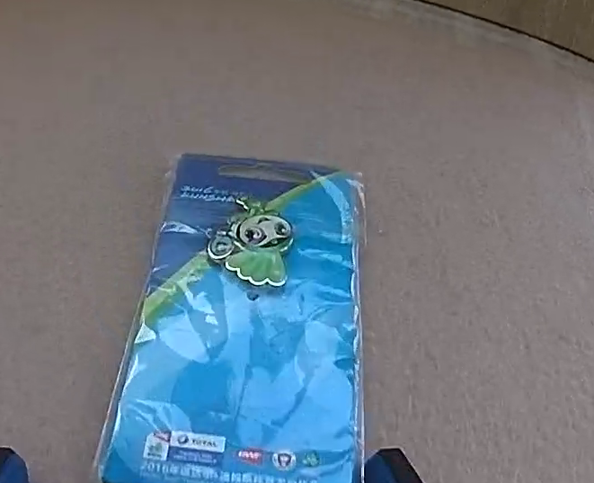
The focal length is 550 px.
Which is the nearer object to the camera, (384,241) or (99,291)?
(99,291)

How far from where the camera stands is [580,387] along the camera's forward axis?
140mm

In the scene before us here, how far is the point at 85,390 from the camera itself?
0.12 m

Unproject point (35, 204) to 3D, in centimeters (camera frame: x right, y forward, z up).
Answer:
(-8.1, 15.9, 1.3)

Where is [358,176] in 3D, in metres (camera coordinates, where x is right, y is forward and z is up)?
(0.019, 0.174, 0.020)

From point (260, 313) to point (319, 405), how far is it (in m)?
0.03

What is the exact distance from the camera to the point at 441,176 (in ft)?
0.62

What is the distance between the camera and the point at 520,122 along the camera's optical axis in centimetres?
22.4

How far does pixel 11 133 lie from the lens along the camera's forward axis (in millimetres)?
182

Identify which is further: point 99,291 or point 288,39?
point 288,39

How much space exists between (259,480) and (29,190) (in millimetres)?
119

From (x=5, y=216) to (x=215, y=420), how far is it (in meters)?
0.10

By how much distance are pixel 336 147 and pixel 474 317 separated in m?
0.08

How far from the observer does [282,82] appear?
217 mm

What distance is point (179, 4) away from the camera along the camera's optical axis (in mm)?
262

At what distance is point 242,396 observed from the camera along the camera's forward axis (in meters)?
0.12

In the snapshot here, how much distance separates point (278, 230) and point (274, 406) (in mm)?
49

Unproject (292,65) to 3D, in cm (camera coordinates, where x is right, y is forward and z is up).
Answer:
(0.0, 22.7, 7.5)

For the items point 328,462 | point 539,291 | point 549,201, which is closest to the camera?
point 328,462

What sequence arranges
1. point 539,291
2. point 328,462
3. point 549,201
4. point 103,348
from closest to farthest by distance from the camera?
point 328,462
point 103,348
point 539,291
point 549,201

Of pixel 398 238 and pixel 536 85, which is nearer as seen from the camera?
pixel 398 238

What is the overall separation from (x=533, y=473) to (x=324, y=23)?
0.711 ft

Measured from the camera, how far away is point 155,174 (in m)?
0.17
